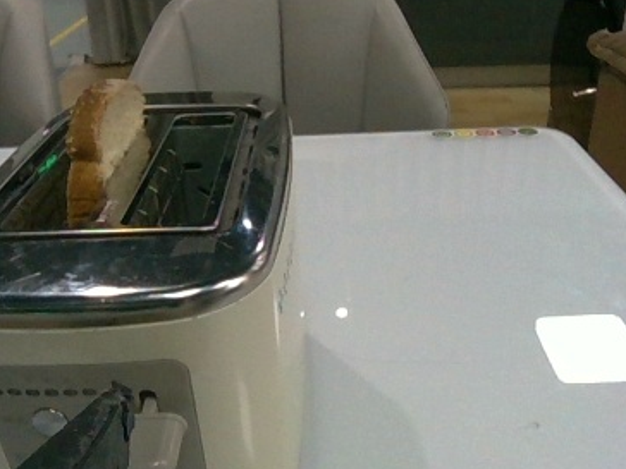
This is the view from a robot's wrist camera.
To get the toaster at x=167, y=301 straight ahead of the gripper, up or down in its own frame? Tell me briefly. Move the gripper down.
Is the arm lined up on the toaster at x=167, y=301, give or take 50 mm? nope
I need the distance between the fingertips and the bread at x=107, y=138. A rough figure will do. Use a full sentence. Measured from the fingertips, the bread at x=107, y=138 is 273 mm away.
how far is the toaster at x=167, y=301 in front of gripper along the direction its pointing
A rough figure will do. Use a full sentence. The forward distance from the fingertips along the gripper's axis to the toaster at x=167, y=301 is 131 mm.
